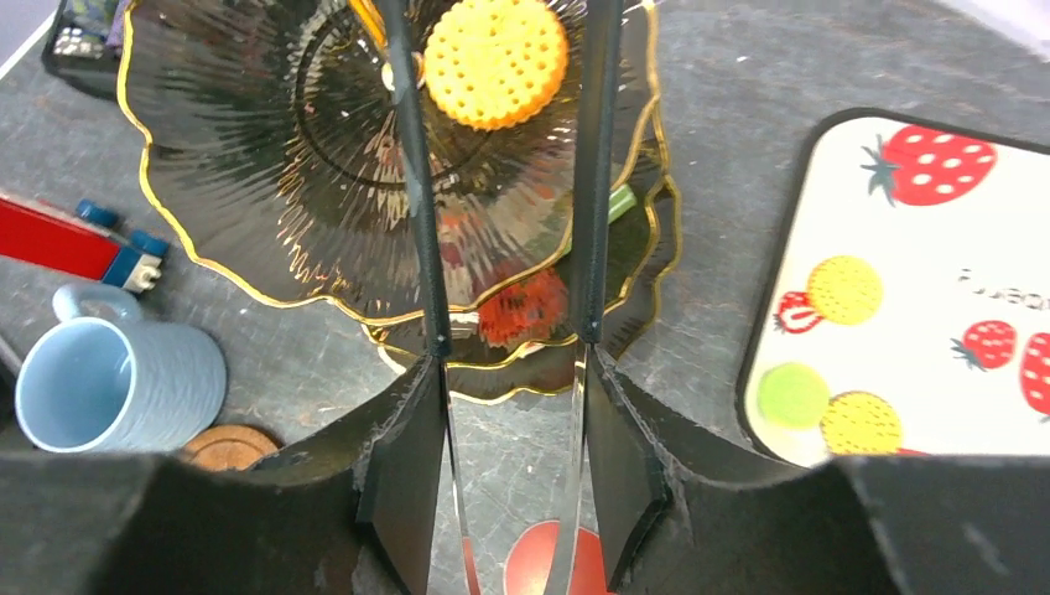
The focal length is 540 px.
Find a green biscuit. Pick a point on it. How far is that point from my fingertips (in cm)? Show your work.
Where the fingertips would meet: at (516, 359), depth: about 15.0 cm
Green biscuit: at (793, 389), depth: about 36.2 cm
Ahead = object depth - fingertip depth = 36.2 - 15.0 = 21.2 cm
Right of the fingertips: about 18.6 cm
Down from the fingertips: about 4.5 cm
Straight-line distance = sqrt(ahead^2 + right^2 + down^2) = sqrt(21.2^2 + 18.6^2 + 4.5^2) = 28.6 cm
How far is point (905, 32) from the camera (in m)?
0.410
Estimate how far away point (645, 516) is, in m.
0.068
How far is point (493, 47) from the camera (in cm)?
17.4
